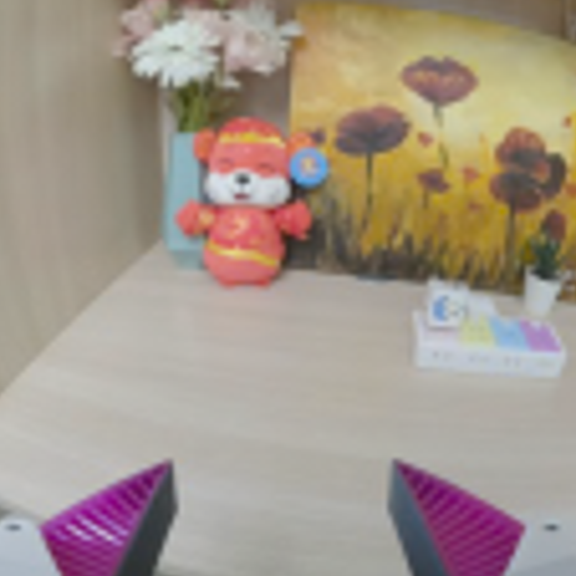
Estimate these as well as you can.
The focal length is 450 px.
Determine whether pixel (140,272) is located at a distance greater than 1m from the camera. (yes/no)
No.
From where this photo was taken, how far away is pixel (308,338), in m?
0.515
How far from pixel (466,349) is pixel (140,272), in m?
0.477
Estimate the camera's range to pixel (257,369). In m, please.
0.462
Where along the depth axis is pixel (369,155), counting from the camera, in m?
0.597
